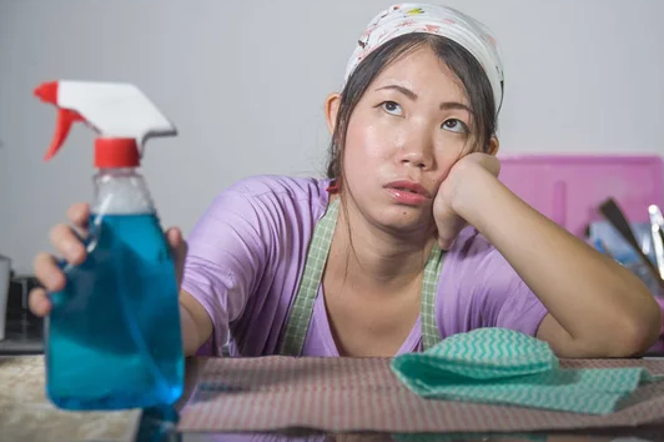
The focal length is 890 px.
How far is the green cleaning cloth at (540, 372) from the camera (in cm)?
72.6
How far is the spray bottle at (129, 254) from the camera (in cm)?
63.1
